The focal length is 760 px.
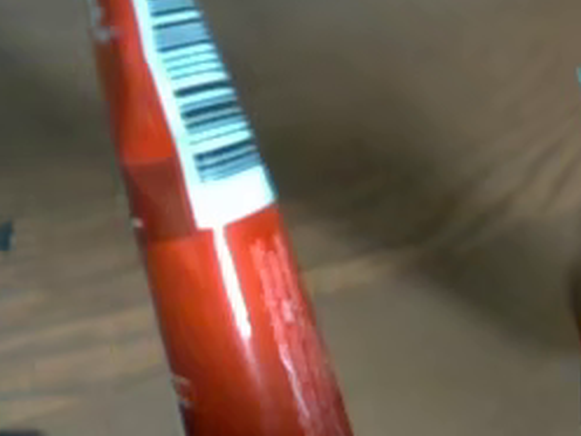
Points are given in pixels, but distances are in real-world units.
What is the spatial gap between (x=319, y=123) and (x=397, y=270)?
102 millimetres

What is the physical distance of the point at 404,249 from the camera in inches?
18.36

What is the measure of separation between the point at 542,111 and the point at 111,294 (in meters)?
0.357

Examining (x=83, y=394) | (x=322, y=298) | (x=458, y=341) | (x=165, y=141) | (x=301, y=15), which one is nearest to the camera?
(x=165, y=141)

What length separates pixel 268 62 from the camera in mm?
471

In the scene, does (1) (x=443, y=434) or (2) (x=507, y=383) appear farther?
(2) (x=507, y=383)

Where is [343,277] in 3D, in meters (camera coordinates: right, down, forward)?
(0.031, 0.035, 0.440)

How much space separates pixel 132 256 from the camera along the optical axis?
390 millimetres

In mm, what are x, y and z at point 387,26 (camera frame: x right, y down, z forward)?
(67, -130, 527)

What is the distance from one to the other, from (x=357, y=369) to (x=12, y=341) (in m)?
0.181

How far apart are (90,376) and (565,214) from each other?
354 mm

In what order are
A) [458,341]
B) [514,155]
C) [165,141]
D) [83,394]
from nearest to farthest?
[165,141] → [83,394] → [458,341] → [514,155]

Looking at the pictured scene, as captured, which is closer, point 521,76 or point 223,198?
point 223,198

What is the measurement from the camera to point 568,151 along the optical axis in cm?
56.5

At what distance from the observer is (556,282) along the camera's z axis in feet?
1.686

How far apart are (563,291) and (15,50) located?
14.70 inches

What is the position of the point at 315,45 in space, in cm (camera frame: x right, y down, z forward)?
(1.6, -10.9, 49.2)

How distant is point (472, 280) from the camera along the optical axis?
482mm

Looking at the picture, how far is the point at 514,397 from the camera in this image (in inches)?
18.29

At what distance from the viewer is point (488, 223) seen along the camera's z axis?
50.5 cm

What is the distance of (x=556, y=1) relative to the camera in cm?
62.4

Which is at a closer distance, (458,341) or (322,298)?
(322,298)

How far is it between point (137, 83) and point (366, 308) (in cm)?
37.9
